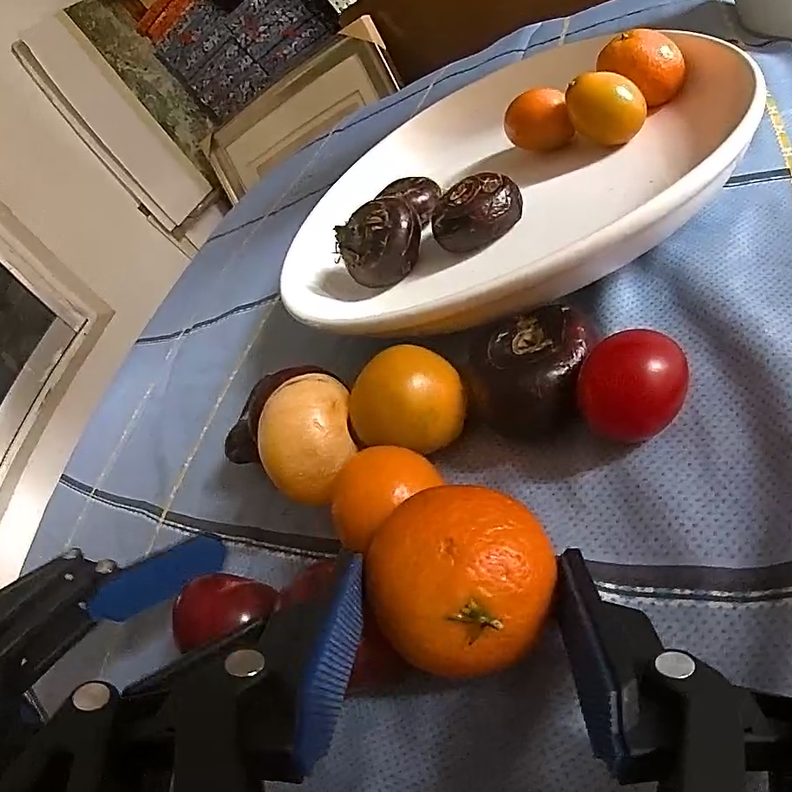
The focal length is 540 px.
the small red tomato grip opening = 2.8 cm
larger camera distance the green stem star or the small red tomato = the small red tomato
